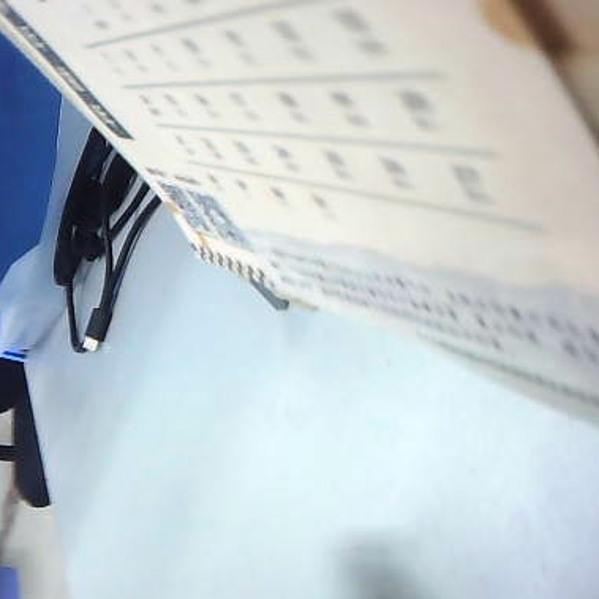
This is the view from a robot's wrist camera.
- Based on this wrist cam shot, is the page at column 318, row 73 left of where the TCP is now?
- No.
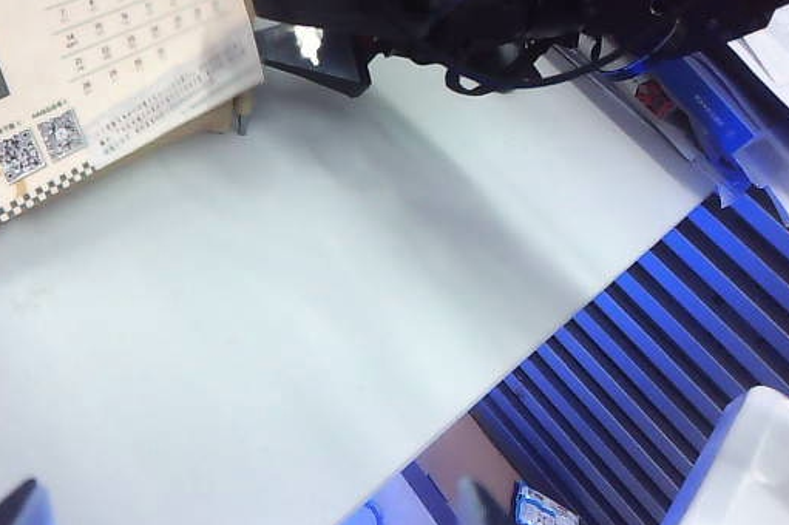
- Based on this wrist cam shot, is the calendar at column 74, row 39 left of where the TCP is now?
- Yes.
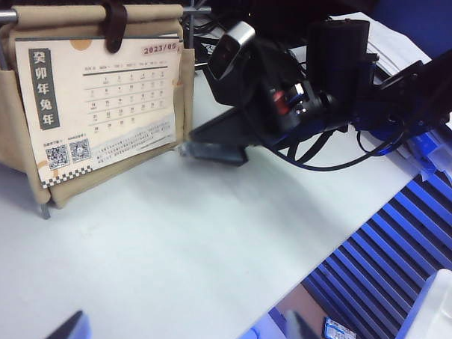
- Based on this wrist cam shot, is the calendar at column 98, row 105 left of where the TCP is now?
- Yes.
